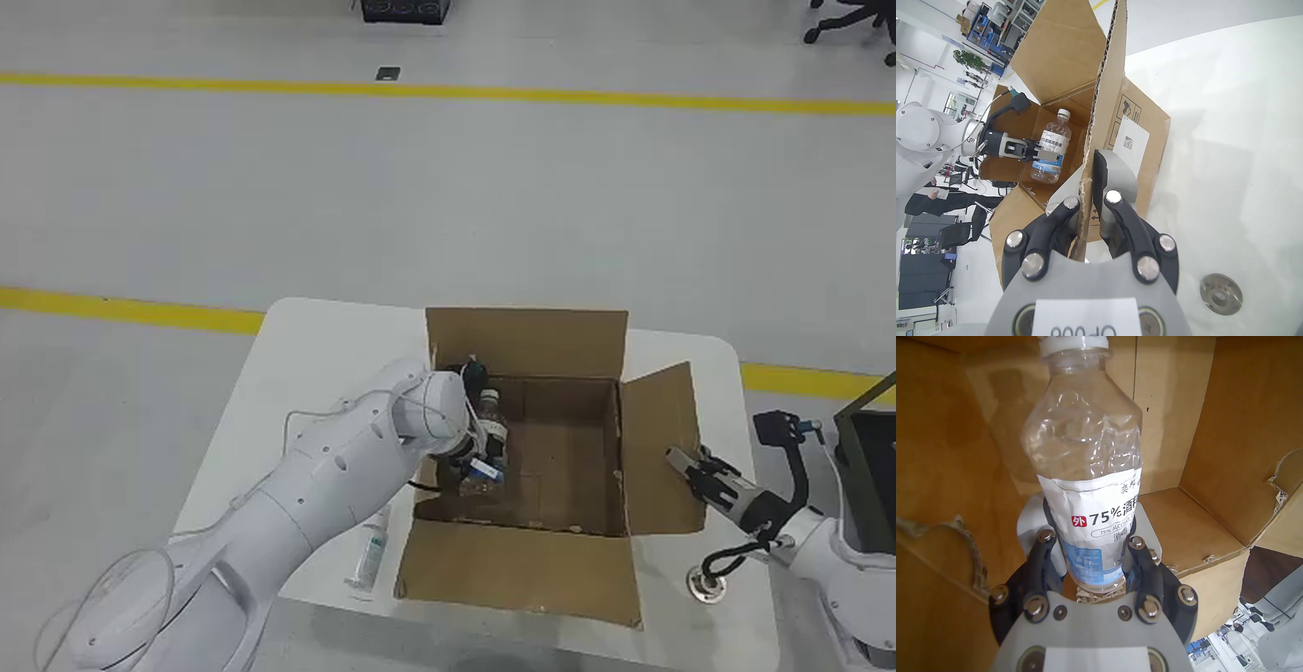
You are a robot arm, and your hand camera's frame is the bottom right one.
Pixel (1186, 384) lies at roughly twenty centimetres from the camera.
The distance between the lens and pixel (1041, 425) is six centimetres.
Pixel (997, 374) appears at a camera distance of fourteen centimetres.
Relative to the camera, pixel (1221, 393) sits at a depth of nineteen centimetres.
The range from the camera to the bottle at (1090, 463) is seven centimetres.
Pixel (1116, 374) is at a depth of seventeen centimetres.
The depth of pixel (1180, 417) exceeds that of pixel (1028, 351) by nine centimetres.
